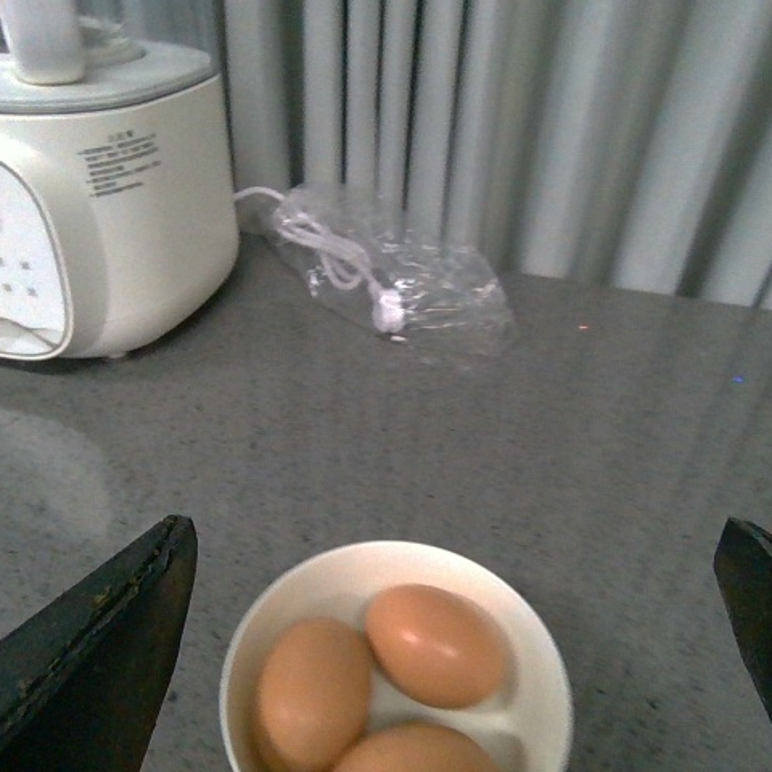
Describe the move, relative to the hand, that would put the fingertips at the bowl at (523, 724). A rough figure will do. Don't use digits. right: thirty-nine millimetres, then down: one hundred fifty-one millimetres, then forward: sixty-five millimetres
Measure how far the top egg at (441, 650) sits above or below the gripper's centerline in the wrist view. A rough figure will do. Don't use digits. down: one hundred thirty-one millimetres
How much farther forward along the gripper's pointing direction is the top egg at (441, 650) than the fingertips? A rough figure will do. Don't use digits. eighty-two millimetres
